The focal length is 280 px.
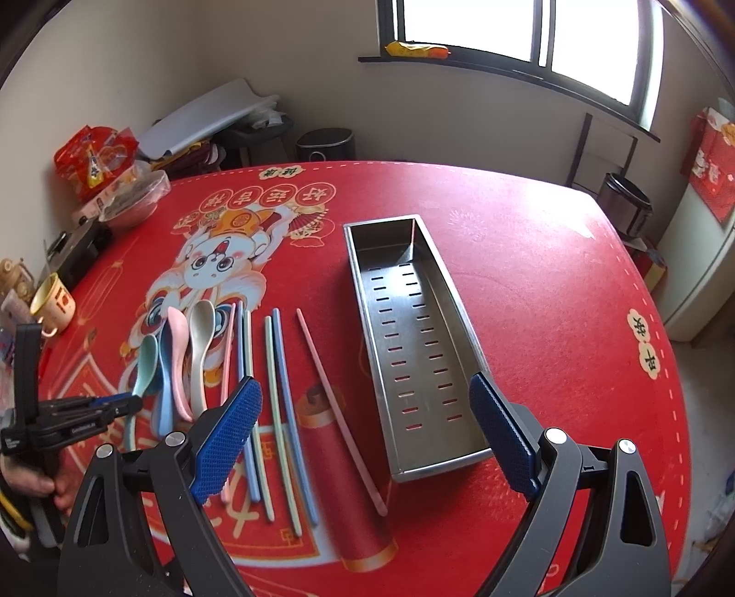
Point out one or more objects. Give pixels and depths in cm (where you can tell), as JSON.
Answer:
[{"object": "yellow mug", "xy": [53, 303]}, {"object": "covered bowl", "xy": [133, 202], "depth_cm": 42.8}]

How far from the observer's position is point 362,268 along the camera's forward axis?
34.4 cm

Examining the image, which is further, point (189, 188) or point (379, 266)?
point (189, 188)

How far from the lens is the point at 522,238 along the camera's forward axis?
14.53 inches

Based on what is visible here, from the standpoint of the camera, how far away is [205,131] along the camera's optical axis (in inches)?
28.67

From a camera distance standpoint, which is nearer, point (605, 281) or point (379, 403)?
point (379, 403)

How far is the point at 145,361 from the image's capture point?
24.8 centimetres

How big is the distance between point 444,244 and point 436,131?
968mm

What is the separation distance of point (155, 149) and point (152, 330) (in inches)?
31.86

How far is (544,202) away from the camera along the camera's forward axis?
431 mm

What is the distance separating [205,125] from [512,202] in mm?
1027

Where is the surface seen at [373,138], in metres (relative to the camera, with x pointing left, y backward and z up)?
(-0.051, -1.105, 0.740)

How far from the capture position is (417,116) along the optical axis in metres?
0.994

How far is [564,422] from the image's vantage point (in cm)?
20.9

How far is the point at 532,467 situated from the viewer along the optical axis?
0.064 meters

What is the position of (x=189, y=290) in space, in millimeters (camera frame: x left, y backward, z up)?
(241, -345, 21)

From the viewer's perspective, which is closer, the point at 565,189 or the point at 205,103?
the point at 565,189

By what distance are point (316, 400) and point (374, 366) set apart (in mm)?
70
